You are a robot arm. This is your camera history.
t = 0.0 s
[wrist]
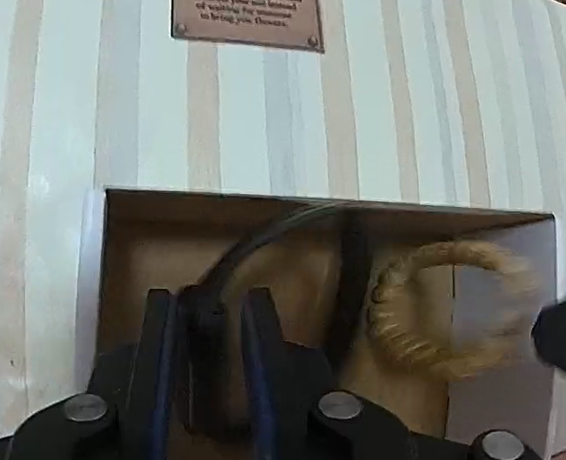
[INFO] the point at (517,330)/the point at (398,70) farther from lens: point at (398,70)
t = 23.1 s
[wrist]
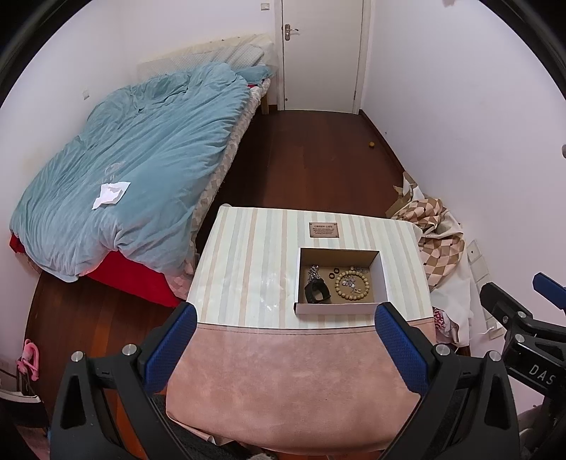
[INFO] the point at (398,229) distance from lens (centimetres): 55.2
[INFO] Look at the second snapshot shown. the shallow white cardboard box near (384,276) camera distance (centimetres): 39.4
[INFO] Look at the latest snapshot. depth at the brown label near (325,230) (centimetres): 55.1
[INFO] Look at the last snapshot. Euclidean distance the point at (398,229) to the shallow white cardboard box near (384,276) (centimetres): 22.4
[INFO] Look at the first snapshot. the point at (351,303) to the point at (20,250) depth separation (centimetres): 3.6
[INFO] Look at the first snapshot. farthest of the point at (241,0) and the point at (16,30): point at (241,0)
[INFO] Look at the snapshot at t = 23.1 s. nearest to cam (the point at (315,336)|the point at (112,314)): point at (315,336)
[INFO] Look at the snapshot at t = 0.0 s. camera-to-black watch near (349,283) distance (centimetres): 22.7
